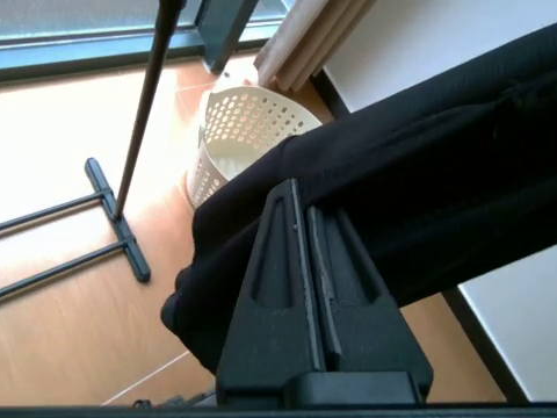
is the camera less than 2 m away from the spot at (421,66)
Yep
Which is nearest the camera out of the spot at (378,94) and the spot at (305,21)?
spot at (305,21)
How much distance separates the camera from the spot at (306,123), in m? No need to be exact. Leave out the unit.
1.2
Determine whether the spot at (461,355) is positioned farther from the camera than the spot at (139,203).
Yep
Work out how far the spot at (139,203) is from the spot at (421,66). (Unit: m) No need to be exact. Leave out the unit.
1.1
